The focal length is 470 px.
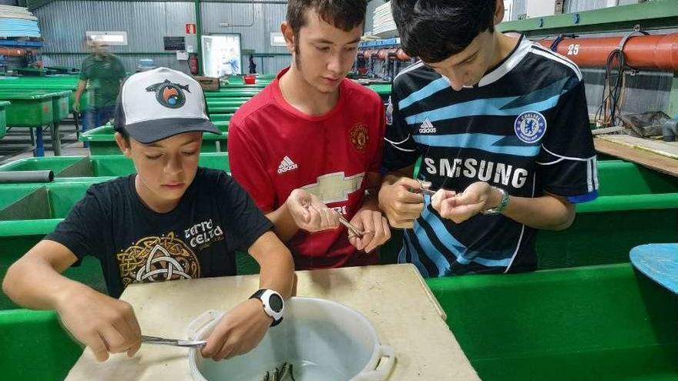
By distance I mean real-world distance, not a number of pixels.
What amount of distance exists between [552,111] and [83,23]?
46.8ft

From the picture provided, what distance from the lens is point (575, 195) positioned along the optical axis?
1048mm

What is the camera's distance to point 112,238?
1.07 metres

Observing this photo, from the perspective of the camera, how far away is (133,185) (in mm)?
1110

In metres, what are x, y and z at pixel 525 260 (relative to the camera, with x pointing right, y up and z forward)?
(0.47, -0.18, 1.20)

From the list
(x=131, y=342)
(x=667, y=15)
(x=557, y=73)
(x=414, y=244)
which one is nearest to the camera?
(x=131, y=342)

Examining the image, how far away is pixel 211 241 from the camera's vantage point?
1.14 metres

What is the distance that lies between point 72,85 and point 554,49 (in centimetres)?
628

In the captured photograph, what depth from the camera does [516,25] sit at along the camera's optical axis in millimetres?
4191

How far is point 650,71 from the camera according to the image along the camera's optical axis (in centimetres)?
288

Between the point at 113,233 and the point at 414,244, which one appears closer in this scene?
the point at 113,233

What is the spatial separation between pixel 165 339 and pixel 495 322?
28.3 inches

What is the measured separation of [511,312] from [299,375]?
0.52m

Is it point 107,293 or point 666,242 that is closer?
point 107,293

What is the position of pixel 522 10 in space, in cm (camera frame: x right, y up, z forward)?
(176, 173, 452)

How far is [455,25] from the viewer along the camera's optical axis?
0.89m

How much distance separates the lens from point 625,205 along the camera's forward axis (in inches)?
64.2

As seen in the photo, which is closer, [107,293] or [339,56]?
[339,56]

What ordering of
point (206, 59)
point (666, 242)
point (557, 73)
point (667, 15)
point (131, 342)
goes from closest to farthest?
point (131, 342) < point (557, 73) < point (666, 242) < point (667, 15) < point (206, 59)

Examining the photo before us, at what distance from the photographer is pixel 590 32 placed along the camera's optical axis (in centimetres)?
344

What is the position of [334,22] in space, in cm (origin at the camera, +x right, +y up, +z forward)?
(-1, 40, 113)

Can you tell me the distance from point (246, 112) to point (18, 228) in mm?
801

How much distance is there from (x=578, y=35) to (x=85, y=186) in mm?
3491
